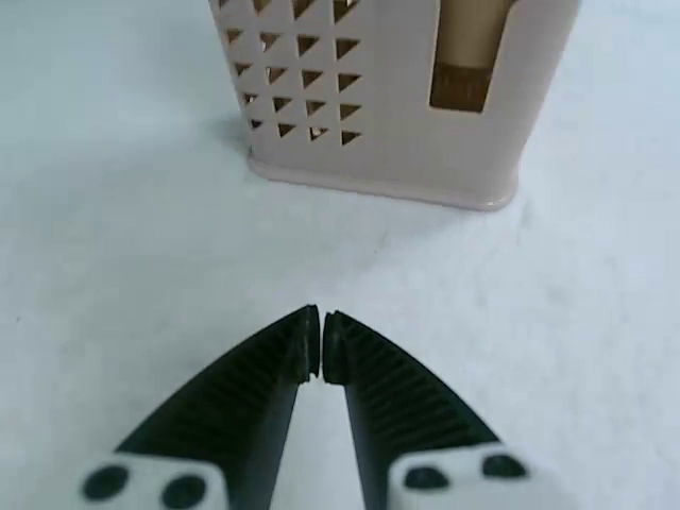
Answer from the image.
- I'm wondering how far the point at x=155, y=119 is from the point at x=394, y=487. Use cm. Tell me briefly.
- Somewhere around 27.0 centimetres.
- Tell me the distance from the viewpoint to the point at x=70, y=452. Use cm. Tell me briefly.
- Roughly 17.7 centimetres.
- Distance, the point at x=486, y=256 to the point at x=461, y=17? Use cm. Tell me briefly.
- Roughly 10.3 centimetres in a straight line.
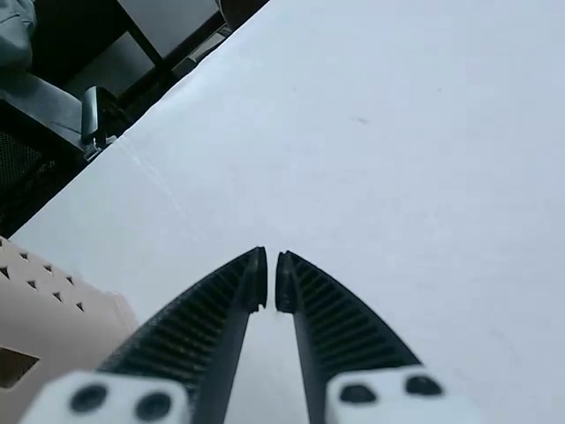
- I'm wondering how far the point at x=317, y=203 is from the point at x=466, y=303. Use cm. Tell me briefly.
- Somewhere around 10.7 centimetres.
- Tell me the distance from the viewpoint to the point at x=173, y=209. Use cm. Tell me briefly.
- Roughly 31.5 centimetres.
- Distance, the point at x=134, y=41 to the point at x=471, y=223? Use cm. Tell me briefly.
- Roughly 190.2 centimetres in a straight line.
